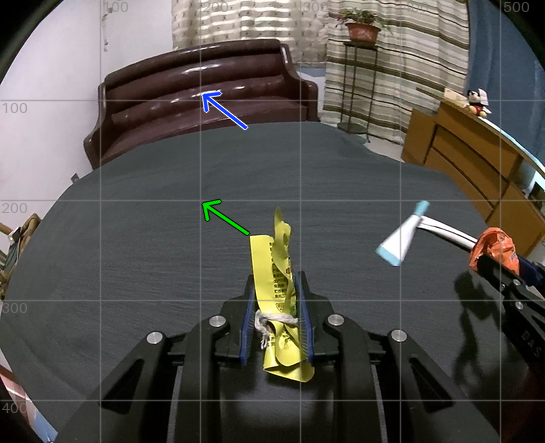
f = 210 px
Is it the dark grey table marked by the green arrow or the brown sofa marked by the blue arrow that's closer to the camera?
The dark grey table
